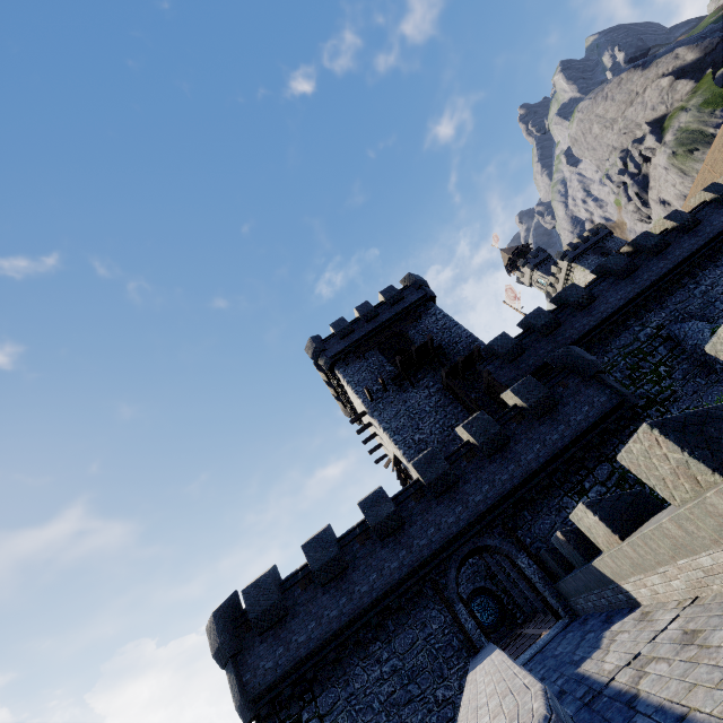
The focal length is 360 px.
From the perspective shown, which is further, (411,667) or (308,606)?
(308,606)

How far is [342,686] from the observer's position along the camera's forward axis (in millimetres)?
13430

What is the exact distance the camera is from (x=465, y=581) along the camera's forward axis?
29.4 metres

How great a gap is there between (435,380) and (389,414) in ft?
13.4

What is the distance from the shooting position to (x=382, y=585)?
14.6m

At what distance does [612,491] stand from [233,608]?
16701 mm

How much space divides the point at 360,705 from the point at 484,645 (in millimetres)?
4926

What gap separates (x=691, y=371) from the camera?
19.7 m

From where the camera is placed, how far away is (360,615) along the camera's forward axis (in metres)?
14.2

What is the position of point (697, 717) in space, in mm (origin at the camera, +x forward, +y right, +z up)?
(3287, 3056, -3241)

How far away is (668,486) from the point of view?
5.32 m

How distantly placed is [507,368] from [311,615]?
53.8 feet

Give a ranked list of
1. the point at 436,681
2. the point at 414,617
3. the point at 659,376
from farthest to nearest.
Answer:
the point at 659,376, the point at 414,617, the point at 436,681

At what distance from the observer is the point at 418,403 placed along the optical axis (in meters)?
24.7

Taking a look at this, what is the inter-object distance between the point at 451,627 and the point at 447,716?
8.16 ft

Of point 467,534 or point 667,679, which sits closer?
point 667,679

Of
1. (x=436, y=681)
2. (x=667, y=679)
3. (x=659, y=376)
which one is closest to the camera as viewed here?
(x=667, y=679)

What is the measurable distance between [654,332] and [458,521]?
1699cm

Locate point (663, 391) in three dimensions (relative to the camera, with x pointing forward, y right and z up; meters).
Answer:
(19.41, 16.22, -1.61)

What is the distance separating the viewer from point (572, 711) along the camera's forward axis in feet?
18.5

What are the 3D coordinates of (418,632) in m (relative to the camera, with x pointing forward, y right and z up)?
(13.80, 2.18, -10.33)

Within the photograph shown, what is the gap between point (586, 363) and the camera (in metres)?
17.4

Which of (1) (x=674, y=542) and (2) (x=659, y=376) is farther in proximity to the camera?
(2) (x=659, y=376)
